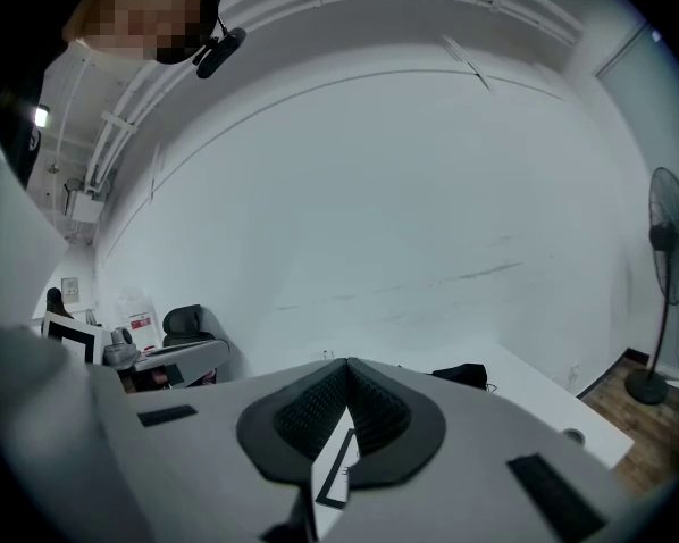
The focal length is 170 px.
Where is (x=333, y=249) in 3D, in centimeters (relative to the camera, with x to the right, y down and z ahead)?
(-2.4, -8.4, 64.7)

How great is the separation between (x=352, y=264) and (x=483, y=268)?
1.651 ft

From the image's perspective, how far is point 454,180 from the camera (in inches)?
21.21

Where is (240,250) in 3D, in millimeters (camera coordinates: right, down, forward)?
(-464, -99, 739)

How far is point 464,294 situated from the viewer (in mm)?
547

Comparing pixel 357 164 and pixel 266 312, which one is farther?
pixel 266 312

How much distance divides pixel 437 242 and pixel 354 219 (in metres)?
0.318

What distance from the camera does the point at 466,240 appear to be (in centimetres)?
54.1

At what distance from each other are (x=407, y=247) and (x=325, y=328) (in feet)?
1.459

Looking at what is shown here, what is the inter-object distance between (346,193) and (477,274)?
1.926 feet

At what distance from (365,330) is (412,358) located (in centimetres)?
22.2

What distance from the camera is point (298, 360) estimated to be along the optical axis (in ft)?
2.265

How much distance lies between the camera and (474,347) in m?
0.532

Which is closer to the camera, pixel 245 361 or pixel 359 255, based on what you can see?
pixel 359 255

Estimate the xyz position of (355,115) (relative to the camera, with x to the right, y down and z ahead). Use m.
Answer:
(0.066, -0.699, 0.609)

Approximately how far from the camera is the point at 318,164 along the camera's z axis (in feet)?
2.132

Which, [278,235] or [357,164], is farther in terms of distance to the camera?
[278,235]

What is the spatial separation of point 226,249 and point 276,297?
363mm

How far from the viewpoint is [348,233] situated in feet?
2.079

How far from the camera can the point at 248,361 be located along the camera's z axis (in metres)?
0.752

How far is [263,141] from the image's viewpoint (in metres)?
0.707
